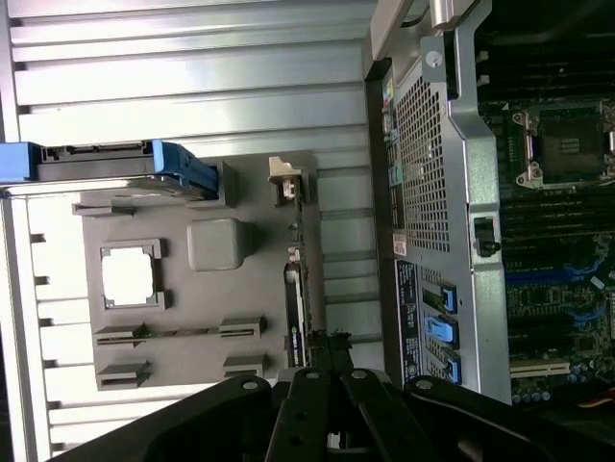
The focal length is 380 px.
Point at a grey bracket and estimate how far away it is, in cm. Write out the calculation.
Pixel: (116, 375)
Edges: (121, 364), (123, 387)
Span in pixels = sqrt((123 - 121)**2 + (387 - 364)**2) = 23 px
Real span ~ 2.0 cm
Distance from the camera = focal length * real span / span in pixels = 380 * 2.0 / 23 = 33.0 cm
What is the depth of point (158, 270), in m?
0.346
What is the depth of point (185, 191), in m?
0.249
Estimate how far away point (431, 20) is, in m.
0.199
